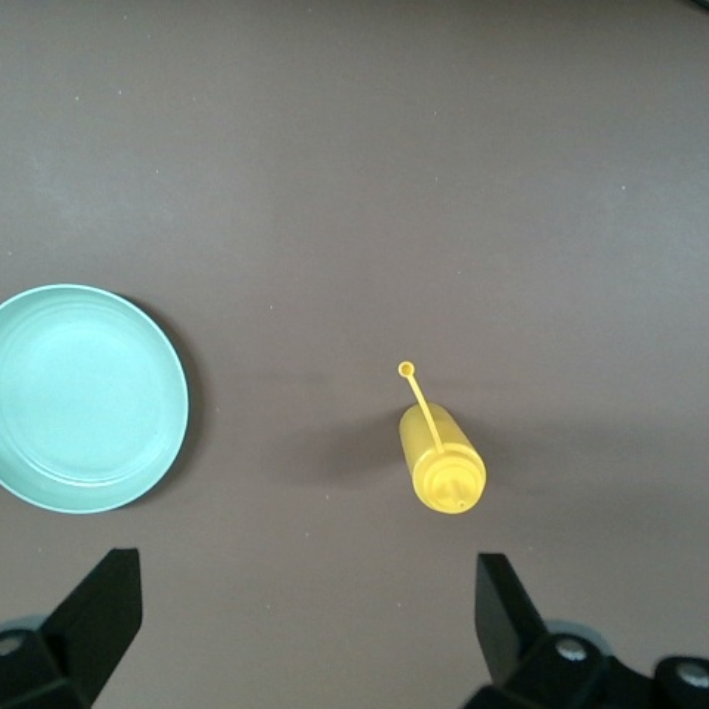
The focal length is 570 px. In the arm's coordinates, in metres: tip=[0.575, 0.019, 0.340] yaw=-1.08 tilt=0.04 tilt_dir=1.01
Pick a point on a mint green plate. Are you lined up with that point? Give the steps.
Mint green plate: pixel (73, 395)
Spot straight below the gripper: (343, 393)
Gap right in the image: about -0.239 m
Gap up in the image: about 0.001 m
Image right, in the arm's axes = (cos(yaw), sin(yaw)) = (cos(-1.08), sin(-1.08)) = (0.471, -0.882)
Image up, in the arm's axes = (-sin(yaw), cos(yaw)) = (0.882, 0.471)
Move = gap right * image right + gap up * image up = -0.239 * (0.471, -0.882) + 0.001 * (0.882, 0.471) = (-0.112, 0.211) m
Goal = tip + move = (0.575, 0.019) + (-0.112, 0.211) = (0.463, 0.230) m
Distance to move = sqrt((-0.112)^2 + 0.211^2) = 0.239 m
Lined up (within 0.02 m)? 0.239 >= 0.02, so no
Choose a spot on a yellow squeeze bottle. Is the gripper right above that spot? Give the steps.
Yellow squeeze bottle: pixel (446, 468)
Spot straight below the gripper: (343, 393)
Gap right in the image: about 0.069 m
Gap up in the image: about -0.028 m
Image right, in the arm's axes = (cos(yaw), sin(yaw)) = (cos(-1.08), sin(-1.08)) = (0.471, -0.882)
Image up, in the arm's axes = (-sin(yaw), cos(yaw)) = (0.882, 0.471)
Move = gap right * image right + gap up * image up = 0.069 * (0.471, -0.882) + (-0.028) * (0.882, 0.471) = (0.008, -0.074) m
Goal = tip + move = (0.575, 0.019) + (0.008, -0.074) = (0.583, -0.055) m
Distance to move = sqrt(0.008^2 + (-0.074)^2) = 0.074 m
Lined up (within 0.02 m)? 0.074 >= 0.02, so no
